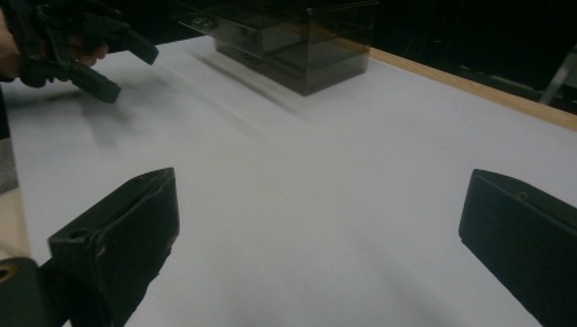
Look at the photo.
Q: Point to the box, then give the depth in millimetres.
A: <298, 41>, 359 millimetres
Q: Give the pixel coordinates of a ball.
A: not visible
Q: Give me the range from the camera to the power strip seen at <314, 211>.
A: not visible
Q: Which is further off, point <525, 56> or point <202, 243>?
A: point <525, 56>
Q: depth from camera for point <211, 282>
A: 192 millimetres
